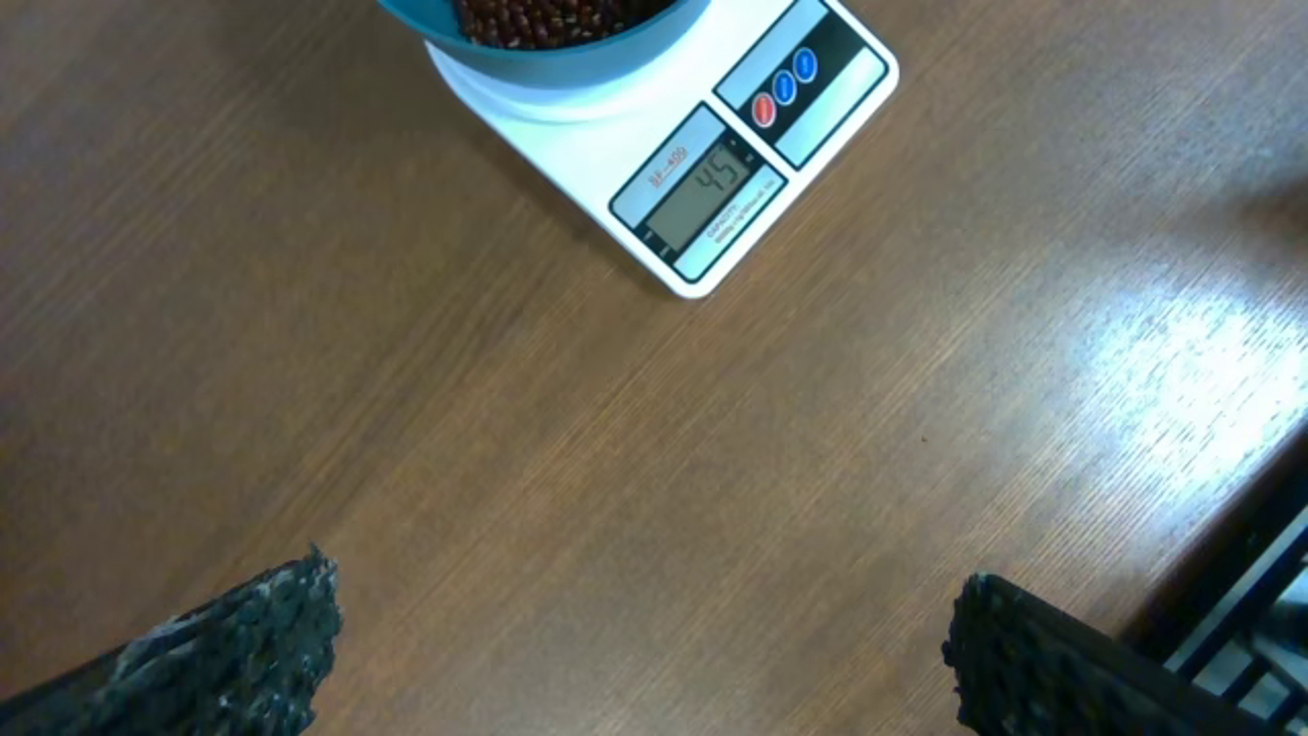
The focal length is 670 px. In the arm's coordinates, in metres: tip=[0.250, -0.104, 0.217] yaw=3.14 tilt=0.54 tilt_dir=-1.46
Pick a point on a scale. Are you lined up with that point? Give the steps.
Scale: pixel (687, 146)
Where the gripper would land: (686, 477)
Error right in the image ≈ 0.001 m
Error up in the image ≈ 0.155 m
Image right, in the arm's axes = (cos(yaw), sin(yaw)) = (cos(3.14), sin(3.14)) = (-1.000, 0.002)
Image up, in the arm's axes = (-sin(yaw), cos(yaw)) = (-0.002, -1.000)
Move = error right * image right + error up * image up = 0.001 * (-1.000, 0.002) + 0.155 * (-0.002, -1.000) = (-0.001, -0.155) m
Target = tip + move = (0.250, -0.104) + (-0.001, -0.155) = (0.249, -0.259) m
Length of the move = sqrt((-0.001)^2 + (-0.155)^2) = 0.155 m
Lined up (within 0.02 m)? 0.155 >= 0.02, so no
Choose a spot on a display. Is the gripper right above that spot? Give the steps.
Display: pixel (720, 174)
Where the gripper would land: (686, 477)
Error right in the image ≈ 0.016 m
Error up in the image ≈ 0.142 m
Image right, in the arm's axes = (cos(yaw), sin(yaw)) = (cos(3.14), sin(3.14)) = (-1.000, 0.002)
Image up, in the arm's axes = (-sin(yaw), cos(yaw)) = (-0.002, -1.000)
Move = error right * image right + error up * image up = 0.016 * (-1.000, 0.002) + 0.142 * (-0.002, -1.000) = (-0.016, -0.142) m
Target = tip + move = (0.250, -0.104) + (-0.016, -0.142) = (0.234, -0.246) m
Length of the move = sqrt((-0.016)^2 + (-0.142)^2) = 0.143 m
Lined up (within 0.02 m)? 0.143 >= 0.02, so no
